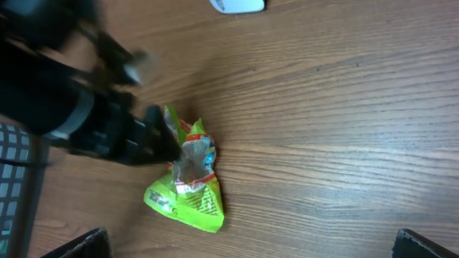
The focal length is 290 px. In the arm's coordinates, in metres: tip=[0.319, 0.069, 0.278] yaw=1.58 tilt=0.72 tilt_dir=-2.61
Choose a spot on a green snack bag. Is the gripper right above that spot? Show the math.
Green snack bag: at (184, 195)
Where the gripper would land: (346, 204)
Error right in the image ≈ -0.216 m
Error up in the image ≈ 0.009 m
Image right, in the arm's axes = (cos(yaw), sin(yaw)) = (cos(1.58), sin(1.58)) = (-0.009, 1.000)
Image up, in the arm's axes = (-sin(yaw), cos(yaw)) = (-1.000, -0.009)
Move = error right × image right + error up × image up = -0.216 × (-0.009, 1.000) + 0.009 × (-1.000, -0.009) = (-0.007, -0.216) m
New position = tip + move = (0.319, 0.069) + (-0.007, -0.216) = (0.312, -0.147) m
Length of the move = √((-0.007)² + (-0.216)²) = 0.216 m
Lined up (within 0.02 m)? 0.216 ≥ 0.02, so no
